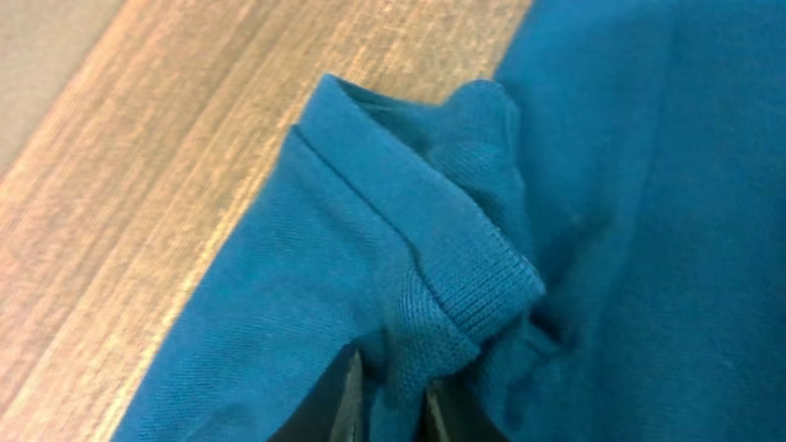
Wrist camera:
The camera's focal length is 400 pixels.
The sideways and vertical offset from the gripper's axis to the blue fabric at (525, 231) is 3.4 cm right and 2.6 cm up.
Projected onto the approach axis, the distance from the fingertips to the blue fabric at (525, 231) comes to 1.9 cm.
